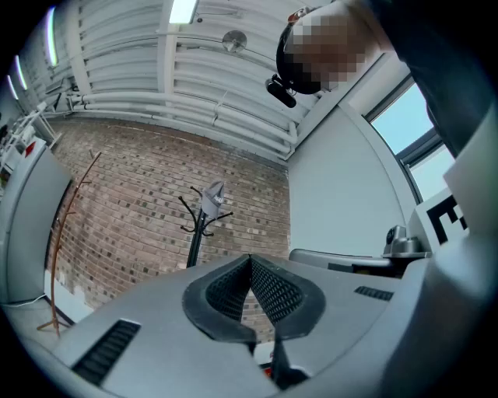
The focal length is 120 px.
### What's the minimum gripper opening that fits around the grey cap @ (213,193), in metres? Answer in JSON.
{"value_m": 0.109}

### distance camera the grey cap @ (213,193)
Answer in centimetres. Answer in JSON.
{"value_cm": 64.0}

